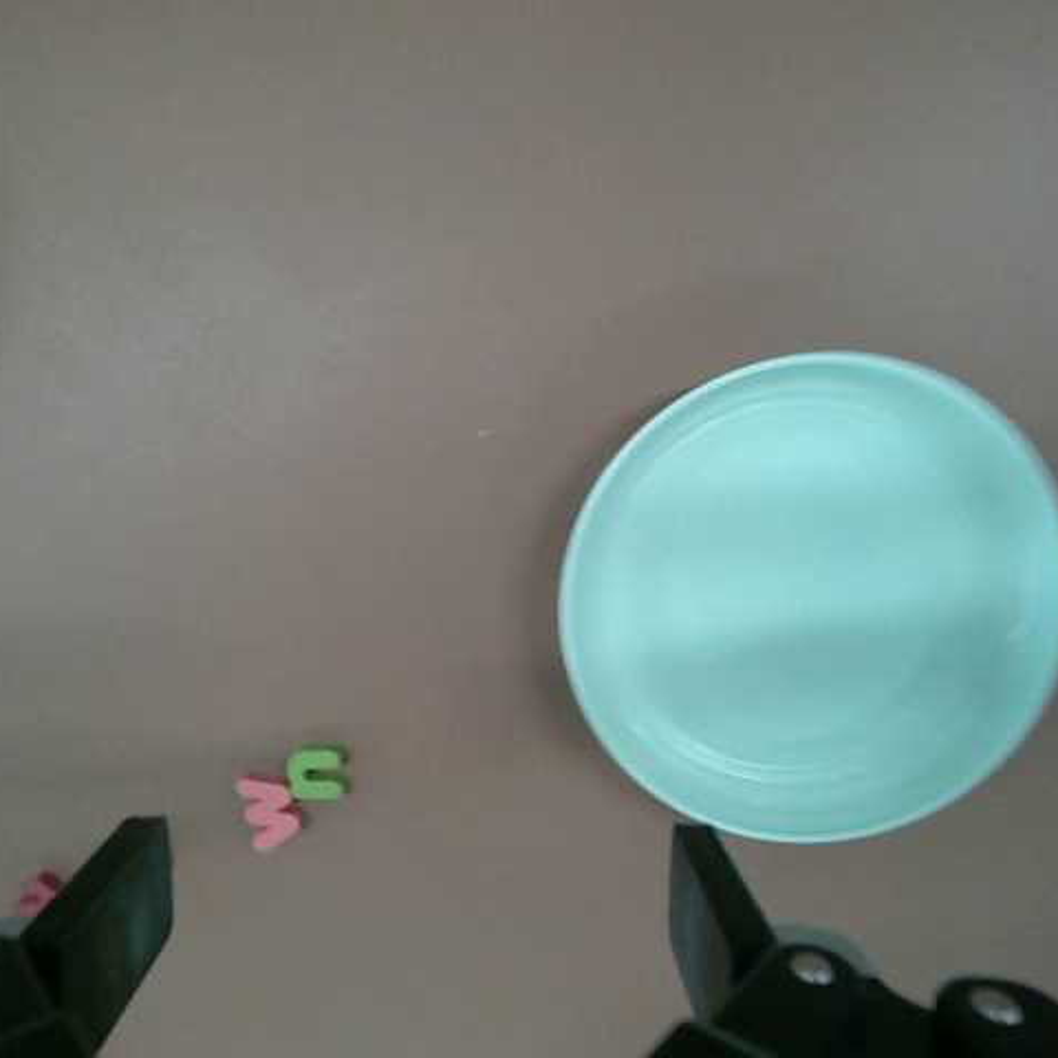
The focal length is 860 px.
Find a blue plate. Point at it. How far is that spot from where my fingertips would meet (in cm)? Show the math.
Where the fingertips would meet: at (427, 842), depth ≈ 16.4 cm
Blue plate: at (818, 574), depth ≈ 35.3 cm
Ahead = object depth - fingertip depth = 35.3 - 16.4 = 18.9 cm
Right of the fingertips ≈ 15.0 cm
Down from the fingertips ≈ -4.2 cm
Straight-line distance = √(ahead² + right² + down²) = √(18.9² + 15.0² + (-4.2)²) = 24.5 cm
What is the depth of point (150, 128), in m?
0.351
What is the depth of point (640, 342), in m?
0.349
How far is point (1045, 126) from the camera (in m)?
0.324
